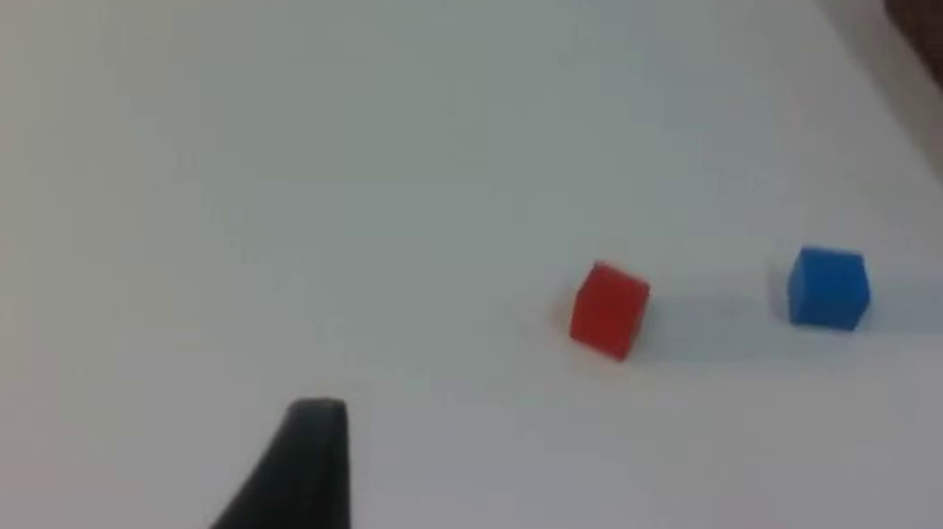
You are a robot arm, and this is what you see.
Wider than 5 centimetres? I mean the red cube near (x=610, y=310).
No
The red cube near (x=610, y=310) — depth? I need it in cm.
51.4 centimetres
